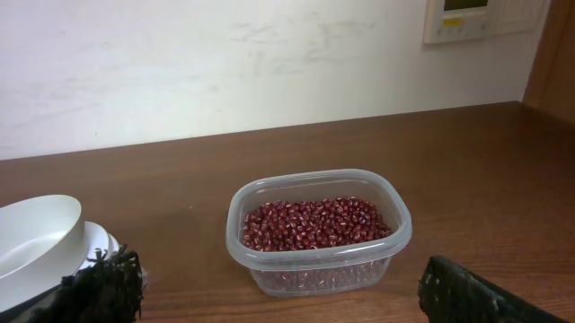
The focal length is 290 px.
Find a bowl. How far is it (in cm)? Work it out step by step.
Position in the image: (302, 273)
Edge pixels: (227, 242), (411, 223)
Apparent span = sqrt((411 - 227)^2 + (242 - 223)^2) = 185 px
Actual span: about 15.3 cm
Distance from the camera = focal length * actual span / apparent span = 290 * 15.3 / 185 = 24.0 cm
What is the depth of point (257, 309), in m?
0.266
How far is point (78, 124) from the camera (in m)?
0.591
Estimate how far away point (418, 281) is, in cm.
27.5
